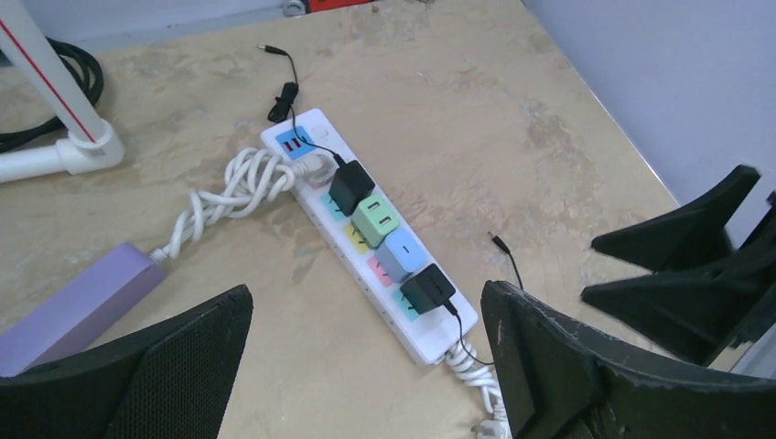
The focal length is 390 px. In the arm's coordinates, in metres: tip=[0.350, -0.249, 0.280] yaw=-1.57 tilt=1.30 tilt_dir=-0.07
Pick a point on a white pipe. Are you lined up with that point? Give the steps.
White pipe: at (25, 46)
Spot straight below the gripper: (312, 361)
Offset right in the image ≈ -0.211 m
Offset up in the image ≈ 0.166 m
Image right, in the arm's axes = (cos(yaw), sin(yaw)) = (cos(-1.57), sin(-1.57)) = (0.001, -1.000)
Image up, in the arm's axes = (-sin(yaw), cos(yaw)) = (1.000, 0.001)
Move = offset right · image right + offset up · image up = -0.211 · (0.001, -1.000) + 0.166 · (1.000, 0.001) = (0.166, 0.211) m
Goal = tip + move = (0.350, -0.249) + (0.166, 0.211) = (0.516, -0.038) m
Distance to move = √(0.166² + 0.211²) = 0.268 m
Lined up (within 0.02 m)? 0.268 ≥ 0.02, so no
